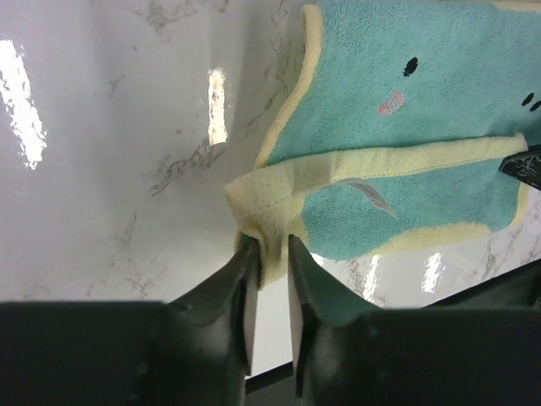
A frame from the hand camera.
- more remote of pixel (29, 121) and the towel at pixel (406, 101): the towel at pixel (406, 101)
